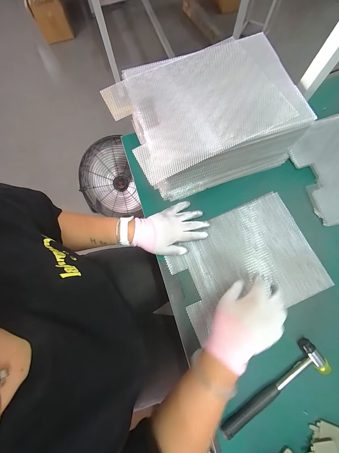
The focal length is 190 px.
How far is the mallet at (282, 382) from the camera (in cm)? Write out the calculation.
Opposite edges: (220, 430), (325, 359)
Actual size ≈ 24.5 cm
Size in the image = sqrt((325 - 220)^2 + (430 - 359)^2) = 127 px
Distance from the camera = focal length * actual size / size in the image = 190 * 24.5 / 127 = 36.7 cm
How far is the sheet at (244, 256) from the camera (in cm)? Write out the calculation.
Opposite edges: (187, 315), (317, 257)
Actual size ≈ 33.3 cm
Size in the image = sqrt((317 - 187)^2 + (315 - 257)^2) = 142 px
Distance from the camera = focal length * actual size / size in the image = 190 * 33.3 / 142 = 44.6 cm
